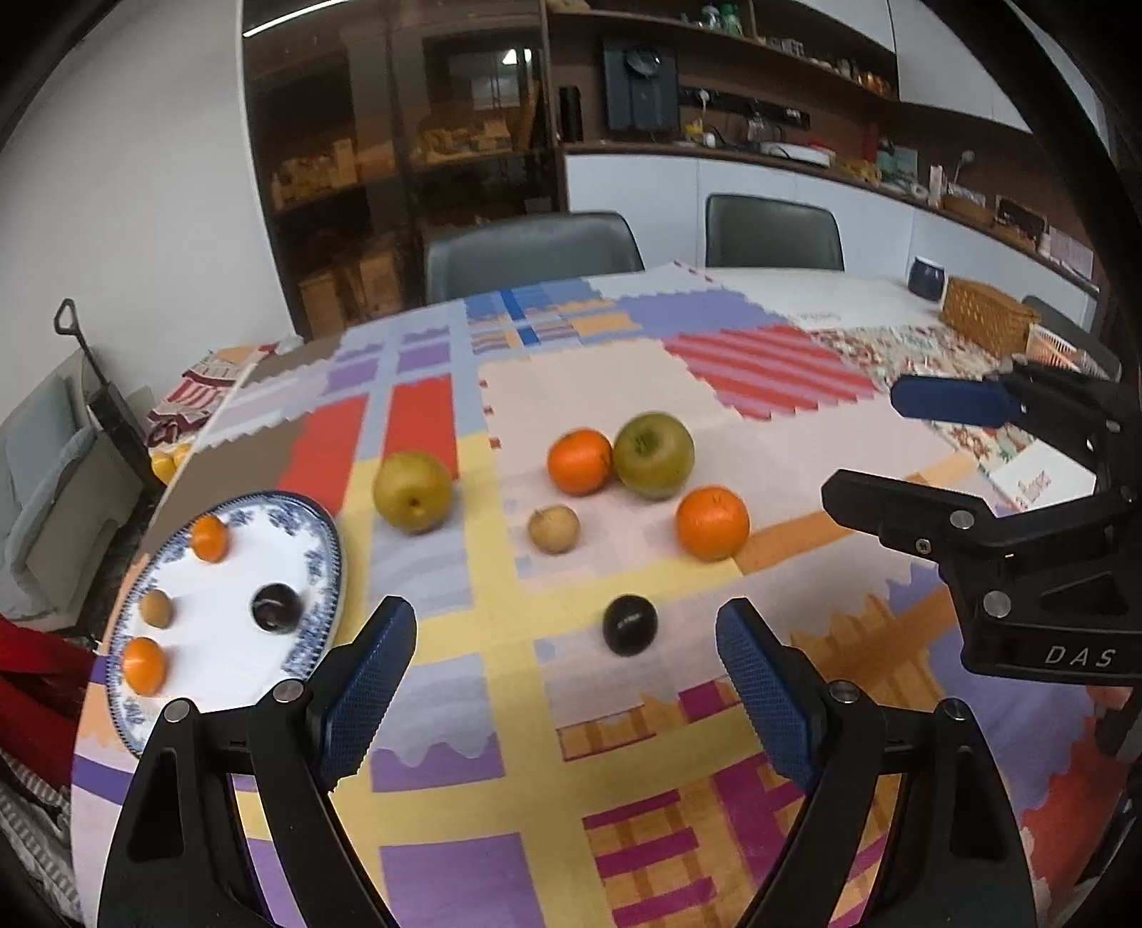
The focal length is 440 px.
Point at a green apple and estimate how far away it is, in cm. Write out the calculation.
Location: (654, 455)
Opposite edges: (633, 491), (675, 417)
Size in the image = sqrt((675 - 633)**2 + (491 - 417)**2) = 85 px
Actual size ~ 4.9 cm
Distance = focal length * actual size / size in the image = 440 * 4.9 / 85 = 25.4 cm
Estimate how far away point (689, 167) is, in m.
0.98
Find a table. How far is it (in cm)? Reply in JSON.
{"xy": [443, 800], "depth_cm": 14.3}
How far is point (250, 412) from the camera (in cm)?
42.2
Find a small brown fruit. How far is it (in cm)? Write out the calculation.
Location: (554, 528)
Opposite edges: (527, 530), (580, 530)
Size in the image = 580 - 527 = 53 px
Actual size ~ 2.9 cm
Distance = focal length * actual size / size in the image = 440 * 2.9 / 53 = 24.1 cm
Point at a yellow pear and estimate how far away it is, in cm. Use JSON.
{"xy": [412, 491], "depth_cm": 23.5}
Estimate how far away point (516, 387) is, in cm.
38.6
